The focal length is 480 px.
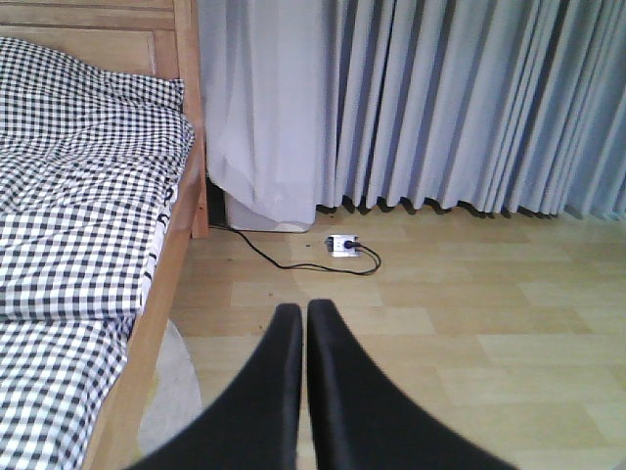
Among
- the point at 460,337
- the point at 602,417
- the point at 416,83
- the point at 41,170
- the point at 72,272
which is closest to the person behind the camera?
the point at 72,272

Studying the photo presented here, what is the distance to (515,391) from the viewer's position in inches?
51.34

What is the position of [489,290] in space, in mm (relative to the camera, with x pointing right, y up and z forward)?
(640, -257, 1674)

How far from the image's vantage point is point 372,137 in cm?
190.8

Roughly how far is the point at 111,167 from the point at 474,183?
5.057 feet

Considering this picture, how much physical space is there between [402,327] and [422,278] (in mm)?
276

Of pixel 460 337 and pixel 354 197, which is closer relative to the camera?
pixel 460 337

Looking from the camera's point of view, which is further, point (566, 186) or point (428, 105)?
point (566, 186)

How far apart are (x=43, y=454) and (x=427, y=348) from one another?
1063mm

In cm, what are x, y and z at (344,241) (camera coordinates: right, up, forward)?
(15.9, -9.9, 183.0)

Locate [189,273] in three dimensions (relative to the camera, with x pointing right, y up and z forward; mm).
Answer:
(-386, -199, 1653)

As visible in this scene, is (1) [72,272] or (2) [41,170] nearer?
(1) [72,272]

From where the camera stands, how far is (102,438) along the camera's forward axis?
732 millimetres

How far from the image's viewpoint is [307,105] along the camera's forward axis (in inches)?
66.39

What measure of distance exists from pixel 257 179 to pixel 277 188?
88 mm

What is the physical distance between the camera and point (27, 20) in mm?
1417

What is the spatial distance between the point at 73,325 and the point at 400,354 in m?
0.901

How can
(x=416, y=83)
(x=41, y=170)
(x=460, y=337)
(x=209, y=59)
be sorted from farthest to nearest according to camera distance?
(x=416, y=83) → (x=209, y=59) → (x=460, y=337) → (x=41, y=170)

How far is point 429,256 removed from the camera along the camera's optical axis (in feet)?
6.006

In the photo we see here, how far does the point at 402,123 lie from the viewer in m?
1.883

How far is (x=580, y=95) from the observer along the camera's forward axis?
6.115 ft

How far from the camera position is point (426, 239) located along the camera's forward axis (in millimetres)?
1936

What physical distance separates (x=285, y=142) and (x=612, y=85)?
127.1 cm
